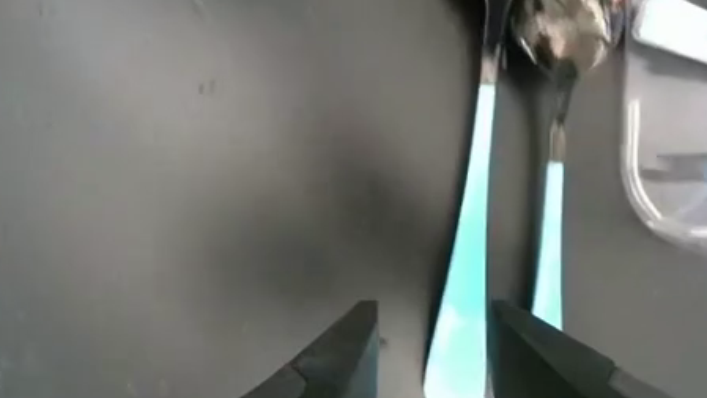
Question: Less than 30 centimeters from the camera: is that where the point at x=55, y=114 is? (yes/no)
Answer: Yes

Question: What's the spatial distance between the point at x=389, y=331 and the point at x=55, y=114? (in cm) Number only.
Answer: 11

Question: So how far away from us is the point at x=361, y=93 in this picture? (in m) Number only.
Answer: 0.14

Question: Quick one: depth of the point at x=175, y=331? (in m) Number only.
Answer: 0.14

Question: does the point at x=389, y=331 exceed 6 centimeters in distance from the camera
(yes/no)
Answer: Yes

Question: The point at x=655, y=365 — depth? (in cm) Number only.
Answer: 14

